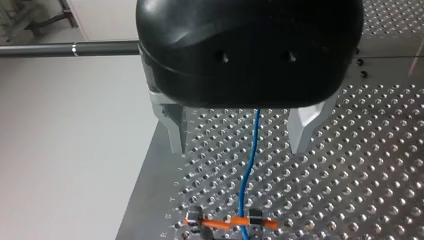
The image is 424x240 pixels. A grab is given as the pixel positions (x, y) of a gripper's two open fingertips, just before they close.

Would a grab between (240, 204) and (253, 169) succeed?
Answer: No

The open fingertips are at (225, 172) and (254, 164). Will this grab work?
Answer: No

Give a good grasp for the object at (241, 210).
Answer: [[233, 190], [259, 194]]

